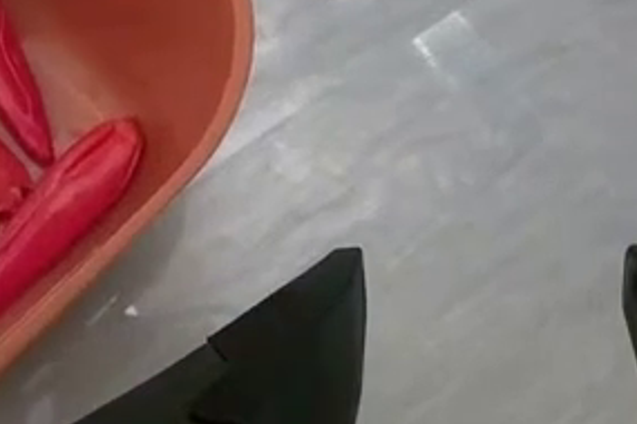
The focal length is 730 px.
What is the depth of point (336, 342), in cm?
8.6
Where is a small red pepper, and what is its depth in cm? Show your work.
Location: (83, 186)
Opposite edges: (28, 199), (72, 244)
Span in pixels = √((72 − 28)² + (244 − 199)²) = 63 px
Actual span ≈ 1.4 cm
Distance = focal length × actual span / span in pixels = 730 × 1.4 / 63 = 16.2 cm
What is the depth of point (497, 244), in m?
0.225
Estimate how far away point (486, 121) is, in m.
0.235
